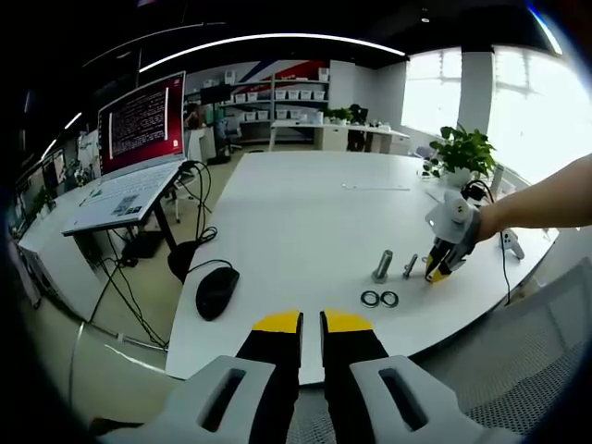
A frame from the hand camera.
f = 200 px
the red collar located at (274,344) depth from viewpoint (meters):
Red collar not visible
potted plant (x, y):
(462,153)
